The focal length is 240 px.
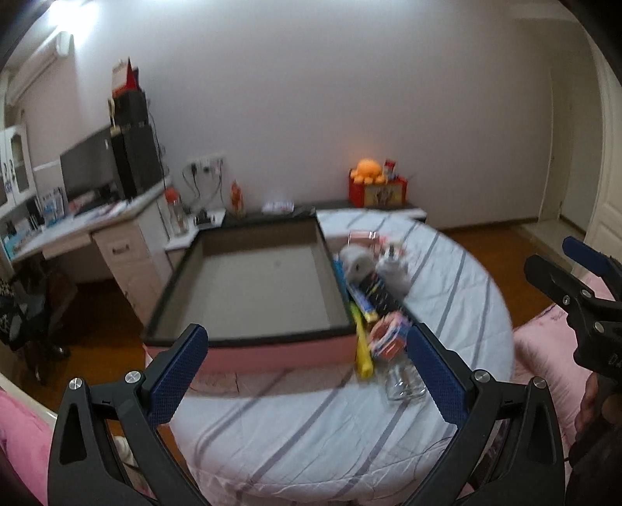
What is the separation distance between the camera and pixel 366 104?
1.195 metres

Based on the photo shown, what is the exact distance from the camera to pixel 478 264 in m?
0.352

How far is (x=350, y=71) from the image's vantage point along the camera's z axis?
42.25 inches

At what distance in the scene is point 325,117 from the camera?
1.219m

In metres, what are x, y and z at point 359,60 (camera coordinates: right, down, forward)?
(0.317, -1.150, 1.033)

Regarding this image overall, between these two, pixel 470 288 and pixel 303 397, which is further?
pixel 470 288

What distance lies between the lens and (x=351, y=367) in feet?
0.774

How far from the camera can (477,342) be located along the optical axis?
226 millimetres

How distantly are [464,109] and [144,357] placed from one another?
104.13 inches

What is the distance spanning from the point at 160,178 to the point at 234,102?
0.603 m

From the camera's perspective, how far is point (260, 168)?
1325 millimetres

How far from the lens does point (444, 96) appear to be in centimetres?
118.0

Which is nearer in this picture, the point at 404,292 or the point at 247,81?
the point at 404,292

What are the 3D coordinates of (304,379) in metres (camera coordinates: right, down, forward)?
(0.000, 0.129, 0.229)

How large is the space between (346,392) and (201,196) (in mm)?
1410

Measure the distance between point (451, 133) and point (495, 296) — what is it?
161.2 centimetres

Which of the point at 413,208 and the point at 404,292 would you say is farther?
the point at 413,208
